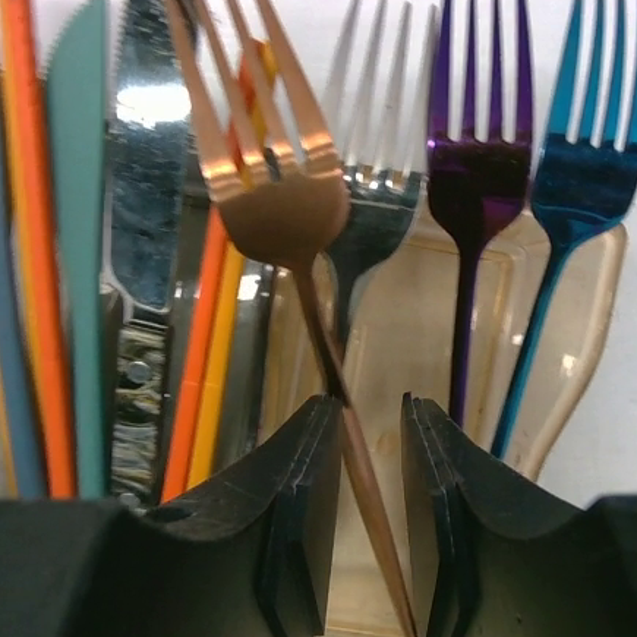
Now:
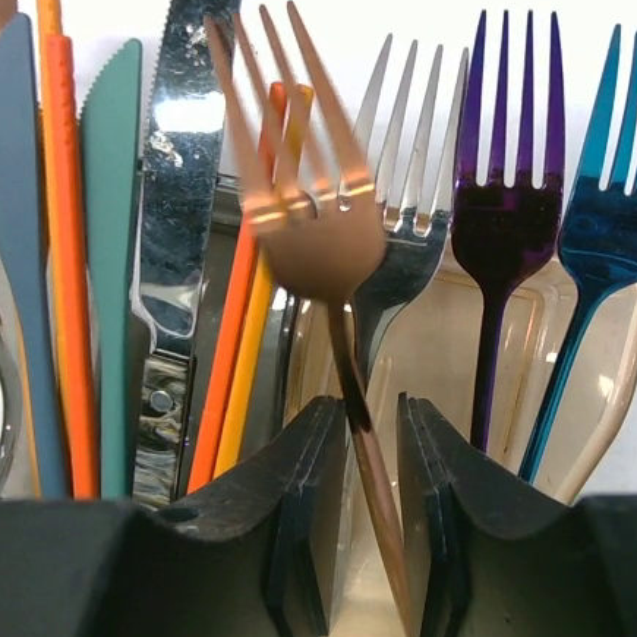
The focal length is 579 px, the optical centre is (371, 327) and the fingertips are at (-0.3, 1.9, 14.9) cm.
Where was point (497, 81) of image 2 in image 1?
[466, 38]
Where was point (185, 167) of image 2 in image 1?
[156, 129]
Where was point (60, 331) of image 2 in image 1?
[30, 306]
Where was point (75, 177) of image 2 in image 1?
[41, 141]
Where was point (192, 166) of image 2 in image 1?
[164, 128]
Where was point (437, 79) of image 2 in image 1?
[406, 37]
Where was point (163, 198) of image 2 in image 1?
[133, 161]
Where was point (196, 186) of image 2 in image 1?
[168, 149]
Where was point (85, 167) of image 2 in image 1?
[51, 130]
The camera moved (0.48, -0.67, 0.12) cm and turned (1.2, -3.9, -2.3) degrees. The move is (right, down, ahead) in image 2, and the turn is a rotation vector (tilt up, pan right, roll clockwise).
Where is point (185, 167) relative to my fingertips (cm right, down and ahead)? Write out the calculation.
In image 1: (156, 129)
Lens distortion: small
Without the rotation = (156, 129) rotated by (-1.2, 3.9, 2.3) degrees = (209, 139)
Shift in y = 139 - 167 = -28 px
Pixels from centre = 139 - 327 = -188 px
Depth = (focal length · move down - pixels from centre · move ahead) / shift = (579 · (-0.67) - (-188) · 0.12) / (-28) = (-387.93 - (-22.56)) / (-28) = -365.37 / (-28) = 13.0 cm
Right of the camera = (x - centre x) · depth / focal length = (185 - 371) · 13.0 / 579 = -4.2 cm
Down from the camera = (y - centre y) · depth / focal length = (167 - 327) · 13.0 / 579 = -3.6 cm
From the fingertips = (right, down, depth) - fingertips = (-4.2, -3.6, 13.0) - (-0.3, 1.9, 14.9) = (-3.9, -5.5, -1.9) cm
Would closing now pinch that exact spot? no
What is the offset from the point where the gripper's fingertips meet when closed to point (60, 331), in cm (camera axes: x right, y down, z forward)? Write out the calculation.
In image 1: (30, 306)
Lens distortion: small
Without the rotation = (30, 306) rotated by (-1.2, 3.9, 2.3) degrees = (82, 306)
Shift in y = 306 - 331 = -25 px
Pixels from centre = 306 - 327 = -21 px
Depth = (focal length · move down - pixels from centre · move ahead) / shift = (579 · (-0.67) - (-21) · 0.12) / (-25) = (-387.93 - (-2.52)) / (-25) = -385.41 / (-25) = 15.4 cm
Right of the camera = (x - centre x) · depth / focal length = (60 - 371) · 15.4 / 579 = -8.3 cm
Down from the camera = (y - centre y) · depth / focal length = (331 - 327) · 15.4 / 579 = 0.1 cm
From the fingertips = (right, down, depth) - fingertips = (-8.3, 0.1, 15.4) - (-0.3, 1.9, 14.9) = (-8.0, -1.8, 0.5) cm
Would closing now pinch that exact spot? no
